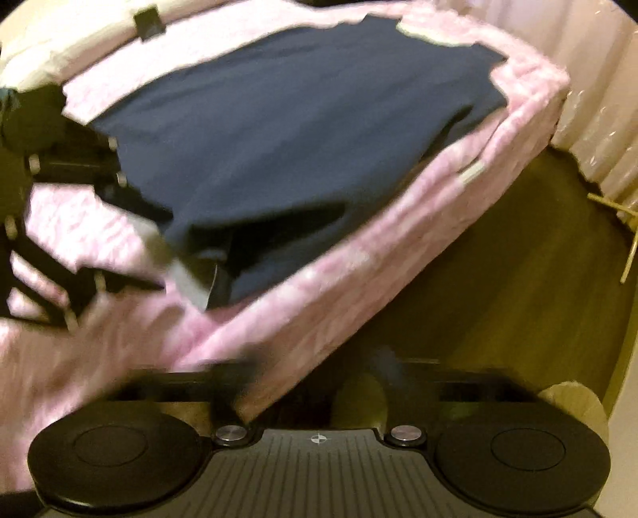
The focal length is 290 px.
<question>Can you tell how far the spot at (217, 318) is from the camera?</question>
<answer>Roughly 19 centimeters.</answer>
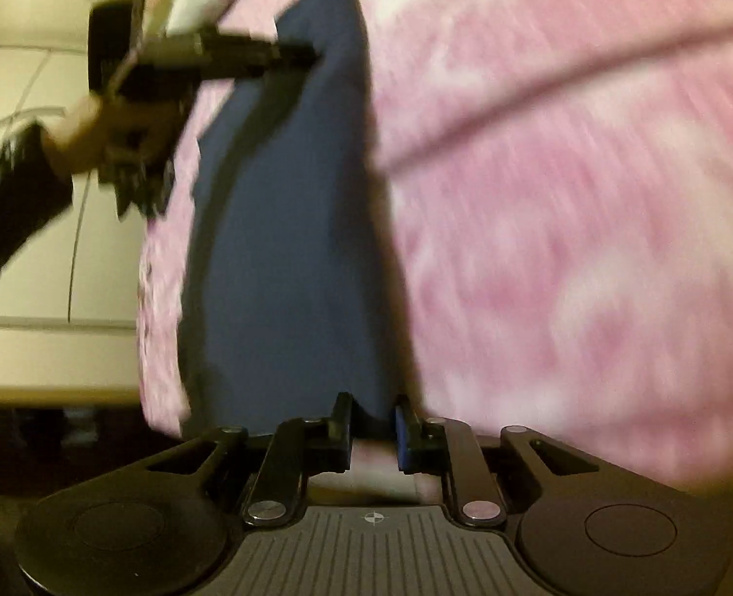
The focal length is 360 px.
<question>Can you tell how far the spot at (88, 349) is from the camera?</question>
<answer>Roughly 118 centimeters.</answer>
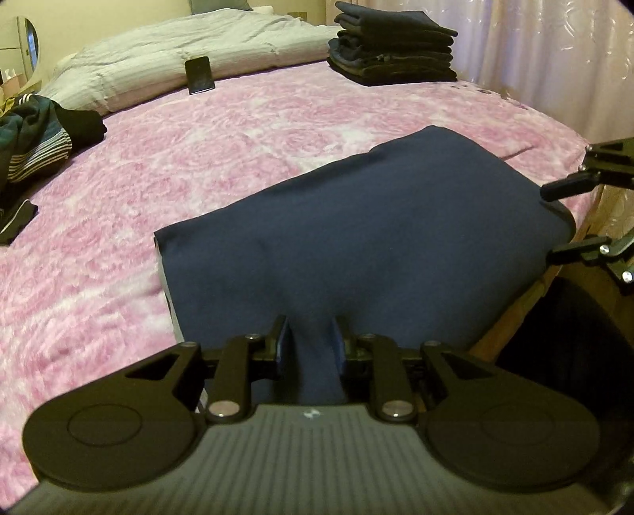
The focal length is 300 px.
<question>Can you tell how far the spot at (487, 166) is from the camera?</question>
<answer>Roughly 24 centimeters.</answer>
